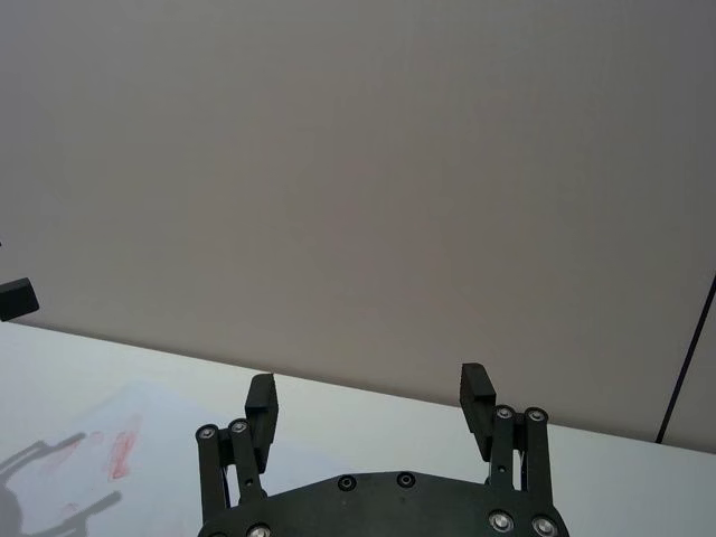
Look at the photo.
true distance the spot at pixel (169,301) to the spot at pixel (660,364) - 48.6 cm
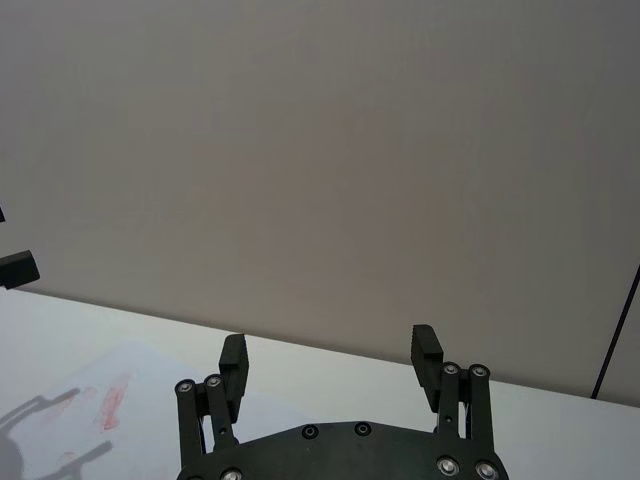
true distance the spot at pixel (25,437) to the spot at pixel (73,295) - 23.1 cm
